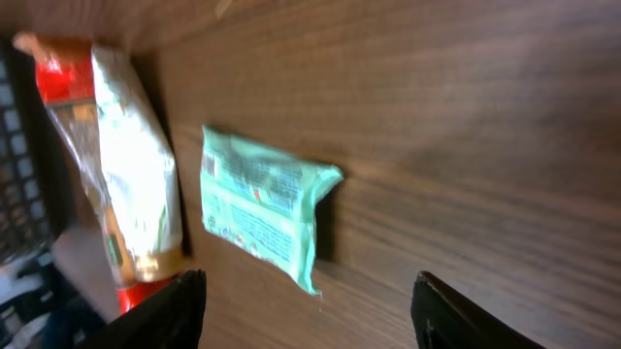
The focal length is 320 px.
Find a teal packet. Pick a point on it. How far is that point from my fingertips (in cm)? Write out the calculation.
Where the fingertips would meet: at (307, 288), depth ≈ 9.5 cm
Teal packet: at (264, 187), depth ≈ 19.0 cm
Forward = object depth − fingertip depth = 19.0 − 9.5 = 9.5 cm
Right of the fingertips ≈ -2.6 cm
Down from the fingertips ≈ -2.6 cm
Straight-line distance = √(forward² + right² + down²) = √(9.5² + (-2.6)² + (-2.6)²) = 10.2 cm
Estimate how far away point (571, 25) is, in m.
0.11
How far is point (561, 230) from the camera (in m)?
0.12
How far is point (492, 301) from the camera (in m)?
0.15
